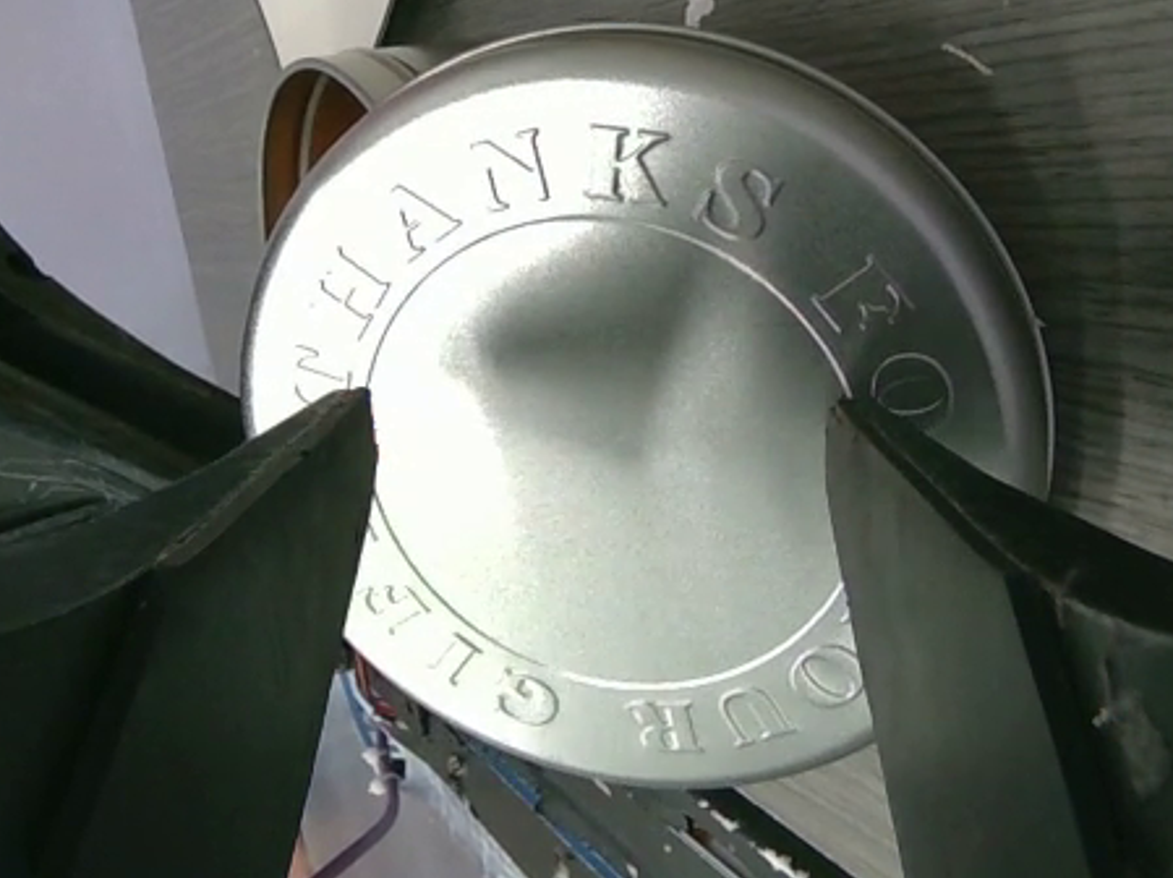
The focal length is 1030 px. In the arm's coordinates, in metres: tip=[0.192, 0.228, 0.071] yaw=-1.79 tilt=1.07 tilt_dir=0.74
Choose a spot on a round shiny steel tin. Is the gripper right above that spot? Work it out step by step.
Round shiny steel tin: pixel (607, 257)
Going straight down, the gripper lands at: (646, 402)
Gap right in the image ≈ -0.007 m
Gap up in the image ≈ 0.021 m
Image right, in the arm's axes = (cos(yaw), sin(yaw)) = (cos(-1.79), sin(-1.79)) = (-0.217, -0.976)
Image up, in the arm's axes = (-sin(yaw), cos(yaw)) = (0.976, -0.217)
Move = gap right * image right + gap up * image up = -0.007 * (-0.217, -0.976) + 0.021 * (0.976, -0.217) = (0.022, 0.002) m
Target = tip + move = (0.192, 0.228) + (0.022, 0.002) = (0.214, 0.230) m
Length of the move = sqrt(0.022^2 + 0.002^2) = 0.022 m
Lined up (within 0.02 m)? 0.022 >= 0.02, so no
